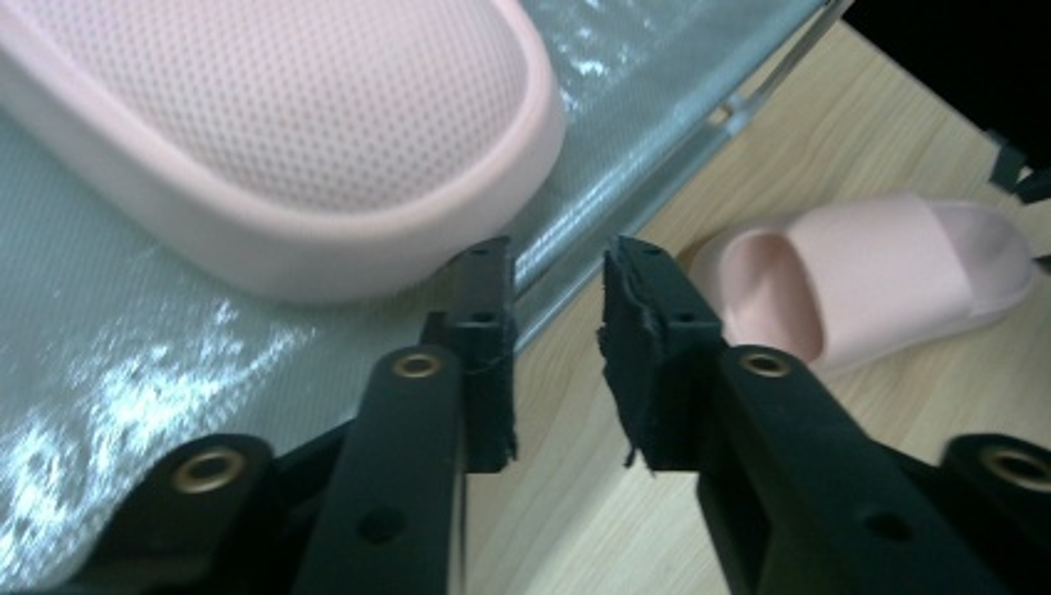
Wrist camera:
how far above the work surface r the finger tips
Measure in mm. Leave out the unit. 195
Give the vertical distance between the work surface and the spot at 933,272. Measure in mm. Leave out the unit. 80
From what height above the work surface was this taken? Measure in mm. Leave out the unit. 293
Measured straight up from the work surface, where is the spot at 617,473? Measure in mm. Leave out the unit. 0
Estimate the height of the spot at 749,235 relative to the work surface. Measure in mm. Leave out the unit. 34
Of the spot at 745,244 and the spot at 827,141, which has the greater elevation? spot at 745,244
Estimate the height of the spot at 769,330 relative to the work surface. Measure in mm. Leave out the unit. 19
